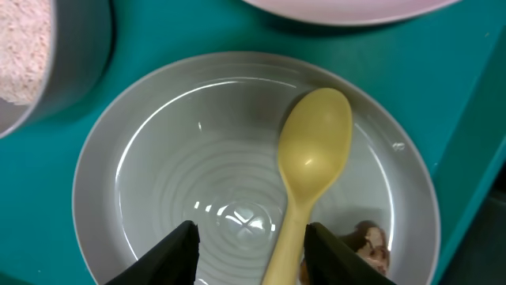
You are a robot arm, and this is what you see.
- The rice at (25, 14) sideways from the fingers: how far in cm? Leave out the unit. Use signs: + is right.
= -11.3
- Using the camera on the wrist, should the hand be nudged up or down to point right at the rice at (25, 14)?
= up
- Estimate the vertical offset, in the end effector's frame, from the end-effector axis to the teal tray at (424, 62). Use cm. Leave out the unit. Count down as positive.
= -5.5
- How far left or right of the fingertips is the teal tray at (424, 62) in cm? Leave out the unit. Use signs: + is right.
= 8.1
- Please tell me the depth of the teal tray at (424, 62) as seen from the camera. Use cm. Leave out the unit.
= 12.0
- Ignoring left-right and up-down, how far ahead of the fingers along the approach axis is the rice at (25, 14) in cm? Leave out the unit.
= 6.9
